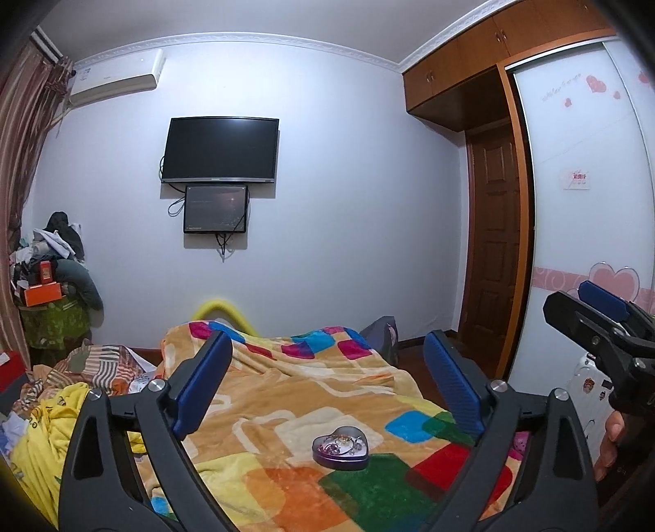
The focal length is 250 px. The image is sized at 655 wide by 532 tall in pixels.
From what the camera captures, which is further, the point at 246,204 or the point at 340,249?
the point at 340,249

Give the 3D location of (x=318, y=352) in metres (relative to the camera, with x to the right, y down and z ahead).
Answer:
(-0.036, 0.341, 0.928)

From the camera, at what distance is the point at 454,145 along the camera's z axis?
2.017 meters

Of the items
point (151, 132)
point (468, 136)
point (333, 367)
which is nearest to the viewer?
point (333, 367)

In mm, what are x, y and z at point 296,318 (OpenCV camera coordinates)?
(-217, 372, 1684)

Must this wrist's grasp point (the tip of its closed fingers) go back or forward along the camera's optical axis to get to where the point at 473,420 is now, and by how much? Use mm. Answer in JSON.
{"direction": "back", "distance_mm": 59}

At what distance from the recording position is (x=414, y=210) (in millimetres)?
1915

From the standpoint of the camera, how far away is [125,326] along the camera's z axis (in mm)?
1270

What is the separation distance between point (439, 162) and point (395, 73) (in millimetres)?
918

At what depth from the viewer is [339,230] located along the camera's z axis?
1719 mm

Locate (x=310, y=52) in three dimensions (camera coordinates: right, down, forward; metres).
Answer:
(-0.142, -1.679, 1.469)

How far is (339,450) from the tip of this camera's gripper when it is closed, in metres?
0.367

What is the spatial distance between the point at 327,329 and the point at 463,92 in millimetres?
1776

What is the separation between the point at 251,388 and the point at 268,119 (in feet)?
4.941

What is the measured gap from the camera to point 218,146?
1314 millimetres

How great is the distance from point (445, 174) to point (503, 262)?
3.065ft

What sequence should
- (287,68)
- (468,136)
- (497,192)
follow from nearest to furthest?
1. (287,68)
2. (497,192)
3. (468,136)

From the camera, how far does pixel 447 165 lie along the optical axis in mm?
2001

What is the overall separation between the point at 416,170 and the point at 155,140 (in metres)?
1.977

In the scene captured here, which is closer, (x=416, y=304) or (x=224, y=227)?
(x=224, y=227)

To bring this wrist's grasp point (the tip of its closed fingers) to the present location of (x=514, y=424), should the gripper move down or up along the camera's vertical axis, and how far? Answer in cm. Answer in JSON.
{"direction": "down", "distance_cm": 2.1}

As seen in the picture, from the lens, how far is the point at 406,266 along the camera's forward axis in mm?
1946

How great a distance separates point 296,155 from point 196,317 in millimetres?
1240

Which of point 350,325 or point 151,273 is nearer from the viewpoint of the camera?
point 151,273

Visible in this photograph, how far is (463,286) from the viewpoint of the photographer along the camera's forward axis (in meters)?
2.127

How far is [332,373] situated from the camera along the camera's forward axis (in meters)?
0.795

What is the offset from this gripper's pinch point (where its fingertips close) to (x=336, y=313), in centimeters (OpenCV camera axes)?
(6.0, 32.1, 165.1)
